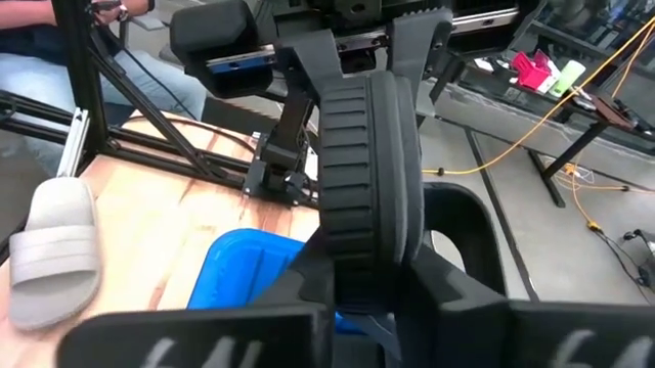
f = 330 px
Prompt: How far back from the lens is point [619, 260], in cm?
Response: Somewhere near 265.8cm.

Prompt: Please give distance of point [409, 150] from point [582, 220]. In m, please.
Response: Approximately 3.554m.

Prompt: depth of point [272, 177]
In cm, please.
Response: 70.5cm or so.

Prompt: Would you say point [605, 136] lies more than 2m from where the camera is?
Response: yep

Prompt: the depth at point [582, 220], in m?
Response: Approximately 2.888m.

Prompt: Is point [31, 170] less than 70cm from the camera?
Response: nope

